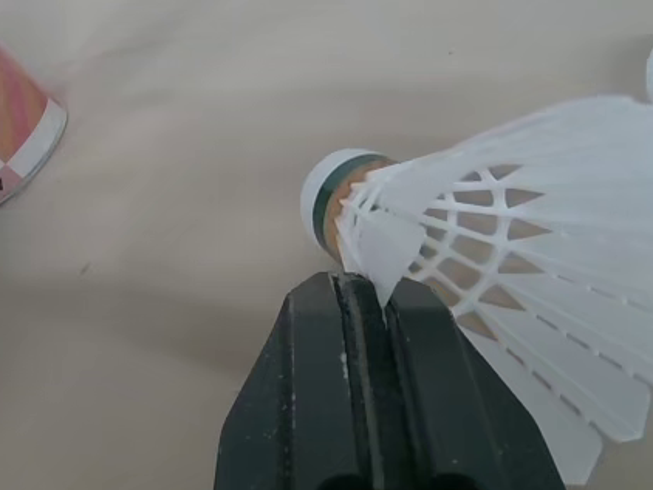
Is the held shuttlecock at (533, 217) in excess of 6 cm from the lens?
yep

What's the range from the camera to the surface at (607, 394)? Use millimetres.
103 mm

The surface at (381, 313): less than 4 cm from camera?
nope

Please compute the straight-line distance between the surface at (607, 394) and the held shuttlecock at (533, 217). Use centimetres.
3.4 cm

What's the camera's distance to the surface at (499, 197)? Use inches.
4.7 in

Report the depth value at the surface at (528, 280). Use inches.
4.5 in

